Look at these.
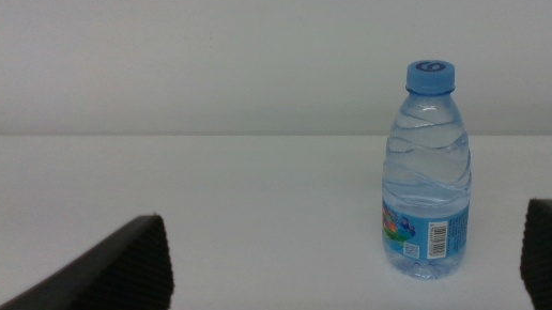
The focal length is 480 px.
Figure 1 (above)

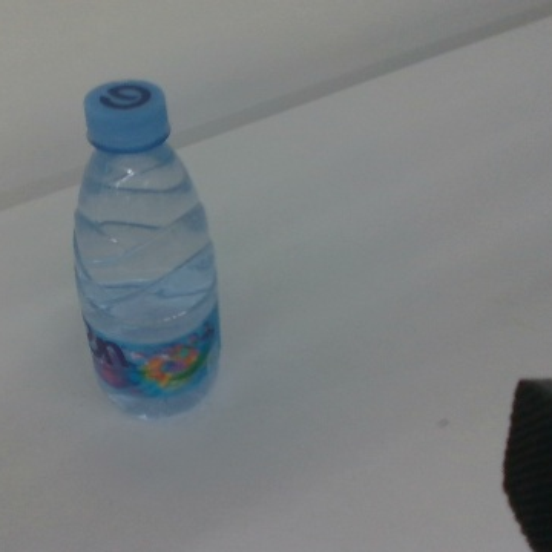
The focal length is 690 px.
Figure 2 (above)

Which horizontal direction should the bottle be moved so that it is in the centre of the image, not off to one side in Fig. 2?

right

